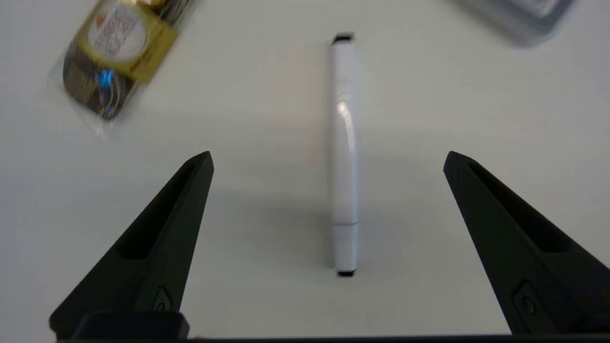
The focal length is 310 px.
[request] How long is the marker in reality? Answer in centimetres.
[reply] 15.9 centimeters.
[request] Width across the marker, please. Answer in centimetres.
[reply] 1.6 centimeters.
